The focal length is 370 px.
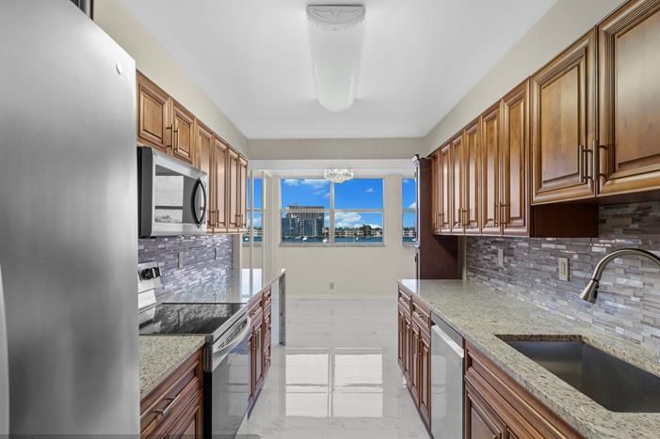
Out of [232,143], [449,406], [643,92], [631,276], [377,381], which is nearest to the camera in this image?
[643,92]

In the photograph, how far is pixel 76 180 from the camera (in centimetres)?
65

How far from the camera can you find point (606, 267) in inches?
68.4

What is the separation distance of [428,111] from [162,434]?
3400mm

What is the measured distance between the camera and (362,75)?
2.82 meters

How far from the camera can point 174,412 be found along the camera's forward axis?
1399mm

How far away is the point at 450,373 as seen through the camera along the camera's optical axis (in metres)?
1.95

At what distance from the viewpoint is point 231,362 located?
2006mm

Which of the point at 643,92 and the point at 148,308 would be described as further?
the point at 148,308

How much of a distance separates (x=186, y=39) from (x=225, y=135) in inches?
62.7

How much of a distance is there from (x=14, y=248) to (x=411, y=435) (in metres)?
2.61

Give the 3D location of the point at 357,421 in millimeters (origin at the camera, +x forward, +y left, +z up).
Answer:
(2652, -198, -1465)

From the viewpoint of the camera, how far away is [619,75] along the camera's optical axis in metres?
1.27

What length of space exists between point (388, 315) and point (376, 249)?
1701 mm

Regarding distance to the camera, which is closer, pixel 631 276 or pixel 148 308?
pixel 631 276

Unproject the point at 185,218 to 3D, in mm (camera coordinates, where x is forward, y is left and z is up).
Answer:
(2093, 818, 5)

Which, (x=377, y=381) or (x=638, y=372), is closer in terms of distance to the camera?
(x=638, y=372)

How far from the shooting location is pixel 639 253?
1308 mm

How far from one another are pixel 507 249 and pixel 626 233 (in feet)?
3.80

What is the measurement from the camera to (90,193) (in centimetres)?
69

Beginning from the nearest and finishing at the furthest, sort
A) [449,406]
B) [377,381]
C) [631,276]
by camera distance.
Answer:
[631,276], [449,406], [377,381]

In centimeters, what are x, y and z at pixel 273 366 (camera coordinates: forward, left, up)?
(366, 56, -146)

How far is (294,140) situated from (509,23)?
10.1 ft
